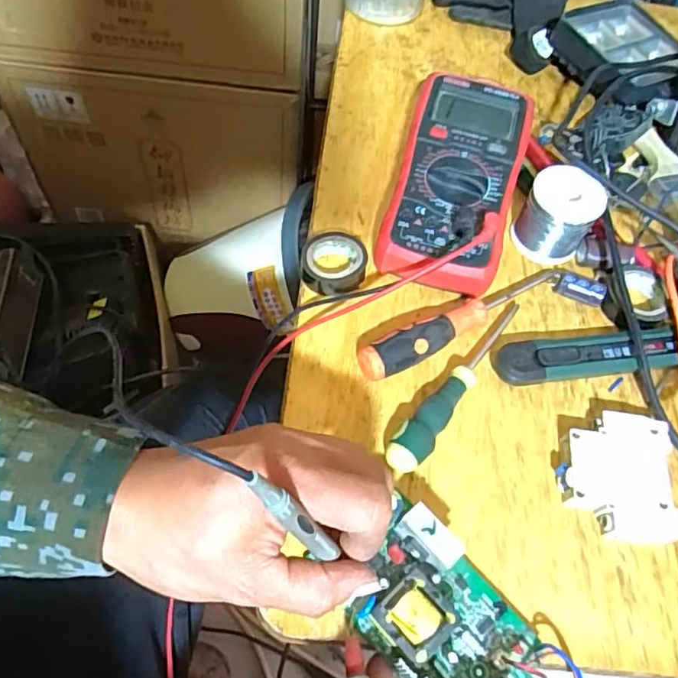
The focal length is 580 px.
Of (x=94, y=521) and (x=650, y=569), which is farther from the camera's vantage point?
(x=650, y=569)

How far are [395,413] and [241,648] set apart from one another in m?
0.569

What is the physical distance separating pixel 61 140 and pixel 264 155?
273mm

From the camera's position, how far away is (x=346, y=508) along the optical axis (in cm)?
24.3

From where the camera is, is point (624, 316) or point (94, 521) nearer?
point (94, 521)

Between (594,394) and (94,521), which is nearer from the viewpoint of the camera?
(94,521)

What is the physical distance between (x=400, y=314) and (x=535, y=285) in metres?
0.106

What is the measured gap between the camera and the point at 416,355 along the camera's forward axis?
38.1 centimetres

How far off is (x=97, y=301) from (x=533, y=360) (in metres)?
0.589

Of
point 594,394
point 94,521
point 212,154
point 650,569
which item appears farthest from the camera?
point 212,154

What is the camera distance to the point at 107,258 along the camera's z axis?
789 mm

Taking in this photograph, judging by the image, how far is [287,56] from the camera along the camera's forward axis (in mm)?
687

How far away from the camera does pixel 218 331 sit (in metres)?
0.839

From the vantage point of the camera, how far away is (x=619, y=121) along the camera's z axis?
0.506 meters

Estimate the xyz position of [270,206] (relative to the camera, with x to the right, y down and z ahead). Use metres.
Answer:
(-0.105, -0.202, 0.900)

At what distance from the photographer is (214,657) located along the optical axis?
748 mm

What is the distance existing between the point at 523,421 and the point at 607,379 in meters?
0.072

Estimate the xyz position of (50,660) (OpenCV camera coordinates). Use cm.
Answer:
(-19.8, 22.2, 39.6)

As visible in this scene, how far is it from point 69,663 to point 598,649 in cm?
34.5

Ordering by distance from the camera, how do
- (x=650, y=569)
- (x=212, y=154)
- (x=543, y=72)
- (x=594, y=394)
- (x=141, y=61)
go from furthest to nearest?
(x=212, y=154), (x=141, y=61), (x=543, y=72), (x=594, y=394), (x=650, y=569)

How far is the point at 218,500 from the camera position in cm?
24.2

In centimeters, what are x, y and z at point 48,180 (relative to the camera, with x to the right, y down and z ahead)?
(-42.4, -23.1, 86.2)

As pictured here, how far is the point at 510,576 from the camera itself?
1.095 feet
